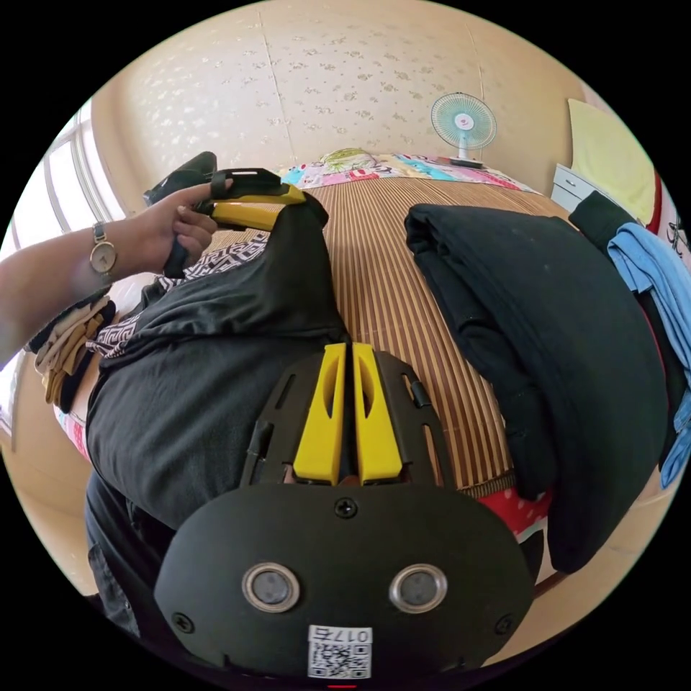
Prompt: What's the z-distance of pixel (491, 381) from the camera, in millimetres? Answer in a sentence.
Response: Seen from the camera, pixel (491, 381) lies at a depth of 157 millimetres.

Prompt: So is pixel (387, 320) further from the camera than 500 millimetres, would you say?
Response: no

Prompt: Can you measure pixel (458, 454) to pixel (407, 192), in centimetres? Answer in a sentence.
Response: Going straight from pixel (458, 454) to pixel (407, 192) covers 73.1 centimetres.

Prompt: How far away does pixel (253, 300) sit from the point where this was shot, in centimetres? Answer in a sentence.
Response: From the lens, pixel (253, 300) is about 24.8 centimetres away.

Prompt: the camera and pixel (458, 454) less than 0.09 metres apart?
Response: no

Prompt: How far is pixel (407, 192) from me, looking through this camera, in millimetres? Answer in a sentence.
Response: Relative to the camera, pixel (407, 192) sits at a depth of 523 millimetres.

